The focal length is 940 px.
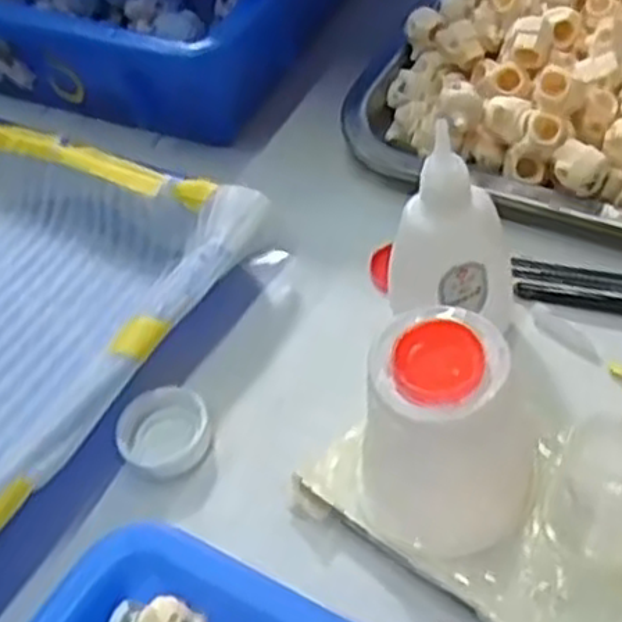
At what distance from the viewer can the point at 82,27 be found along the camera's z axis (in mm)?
403

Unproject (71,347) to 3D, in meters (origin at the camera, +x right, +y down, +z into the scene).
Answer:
(-0.089, 0.013, 0.370)

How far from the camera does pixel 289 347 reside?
36.0 cm

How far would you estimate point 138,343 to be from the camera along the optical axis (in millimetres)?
333

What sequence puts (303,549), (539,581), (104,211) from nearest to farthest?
(539,581), (303,549), (104,211)

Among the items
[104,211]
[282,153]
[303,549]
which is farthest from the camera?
[282,153]

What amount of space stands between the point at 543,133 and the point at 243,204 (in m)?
0.124

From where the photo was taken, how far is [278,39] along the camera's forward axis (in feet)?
1.455

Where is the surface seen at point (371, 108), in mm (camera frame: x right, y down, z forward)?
(27, -92, 425)

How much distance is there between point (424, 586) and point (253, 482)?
2.74 inches

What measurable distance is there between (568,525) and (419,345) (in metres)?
0.076

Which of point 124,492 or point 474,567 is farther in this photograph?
point 124,492

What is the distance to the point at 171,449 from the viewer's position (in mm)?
336

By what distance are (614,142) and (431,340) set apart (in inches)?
5.70

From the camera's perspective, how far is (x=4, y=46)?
1.461 feet

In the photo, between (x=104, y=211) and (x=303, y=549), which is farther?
(x=104, y=211)

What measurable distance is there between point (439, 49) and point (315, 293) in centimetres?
13.4

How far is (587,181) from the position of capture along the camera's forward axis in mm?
356

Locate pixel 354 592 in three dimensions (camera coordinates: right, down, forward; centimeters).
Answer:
(1.4, 8.6, 30.0)

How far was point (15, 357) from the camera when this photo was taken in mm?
374

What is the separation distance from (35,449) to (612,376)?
0.634ft

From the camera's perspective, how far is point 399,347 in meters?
0.267

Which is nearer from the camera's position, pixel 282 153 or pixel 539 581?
pixel 539 581
